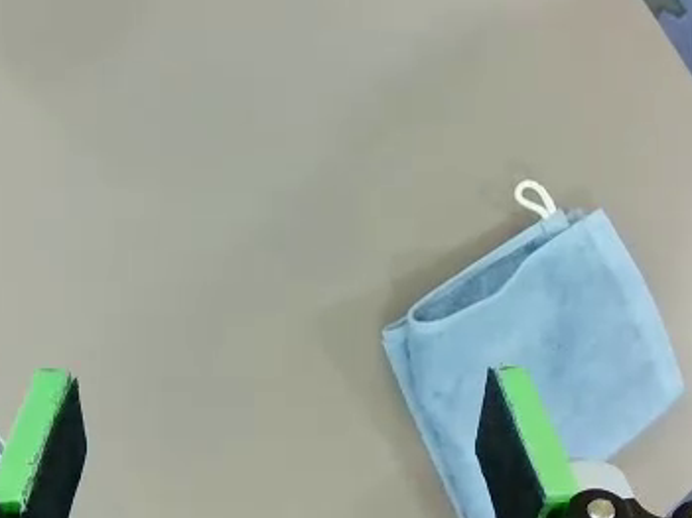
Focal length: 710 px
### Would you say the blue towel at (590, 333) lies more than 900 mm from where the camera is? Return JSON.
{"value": false}

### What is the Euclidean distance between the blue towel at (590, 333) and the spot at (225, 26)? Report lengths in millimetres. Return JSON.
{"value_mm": 334}

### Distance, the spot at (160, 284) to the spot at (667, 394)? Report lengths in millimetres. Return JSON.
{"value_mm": 369}

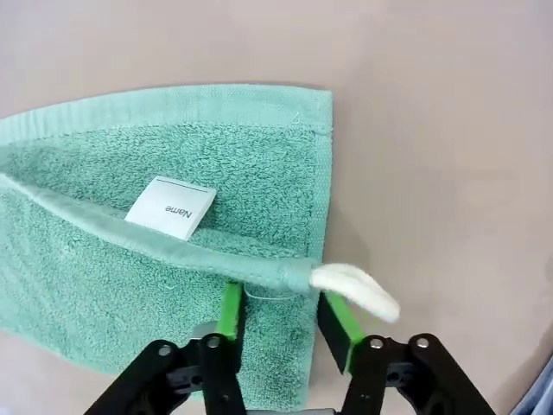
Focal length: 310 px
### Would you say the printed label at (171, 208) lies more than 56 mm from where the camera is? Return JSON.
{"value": true}

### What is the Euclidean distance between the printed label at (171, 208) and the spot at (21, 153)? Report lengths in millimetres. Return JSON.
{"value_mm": 128}

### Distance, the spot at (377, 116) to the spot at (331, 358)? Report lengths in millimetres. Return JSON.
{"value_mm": 129}

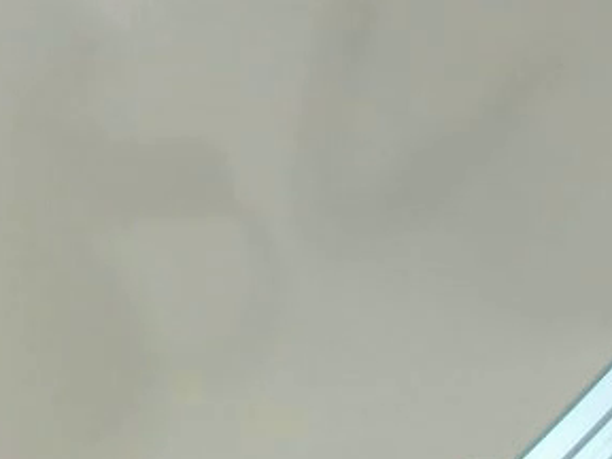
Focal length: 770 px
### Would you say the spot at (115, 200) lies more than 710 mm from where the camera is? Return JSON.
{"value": false}

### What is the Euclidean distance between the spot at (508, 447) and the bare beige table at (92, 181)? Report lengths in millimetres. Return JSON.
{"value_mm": 229}

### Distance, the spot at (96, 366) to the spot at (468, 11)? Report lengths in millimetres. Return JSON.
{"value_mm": 232}

